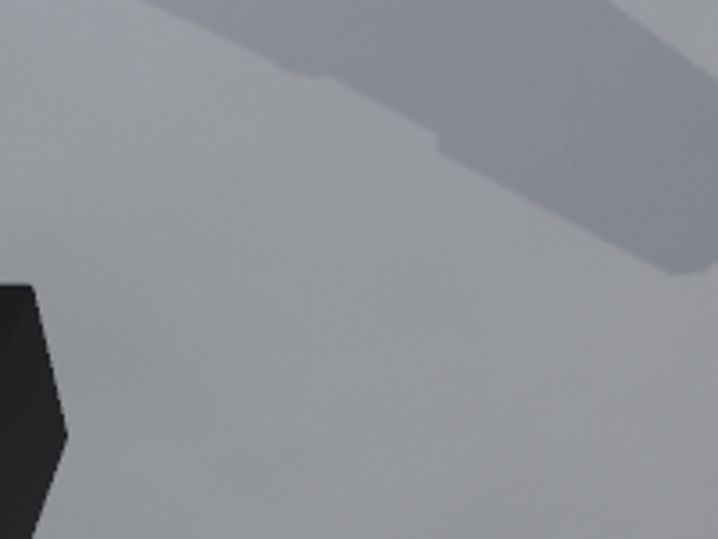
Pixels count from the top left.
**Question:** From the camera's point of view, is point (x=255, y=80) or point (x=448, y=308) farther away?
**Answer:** point (x=448, y=308)

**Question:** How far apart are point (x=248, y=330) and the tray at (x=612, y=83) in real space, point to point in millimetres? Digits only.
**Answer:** 51

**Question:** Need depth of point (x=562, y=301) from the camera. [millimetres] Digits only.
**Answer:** 143

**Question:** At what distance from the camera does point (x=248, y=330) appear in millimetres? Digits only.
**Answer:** 143

